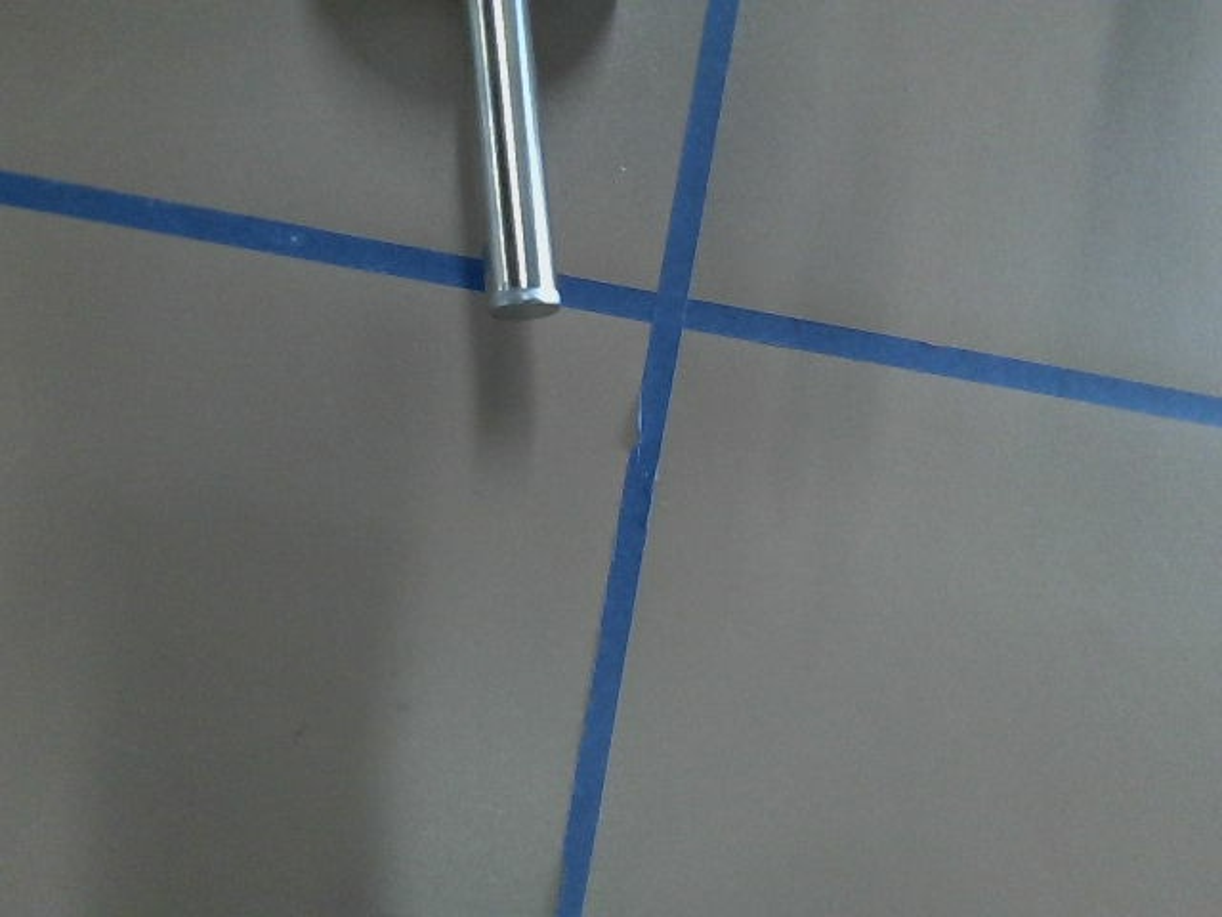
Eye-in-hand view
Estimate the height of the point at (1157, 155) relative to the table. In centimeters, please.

0.0 centimeters

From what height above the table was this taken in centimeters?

27.9 centimeters

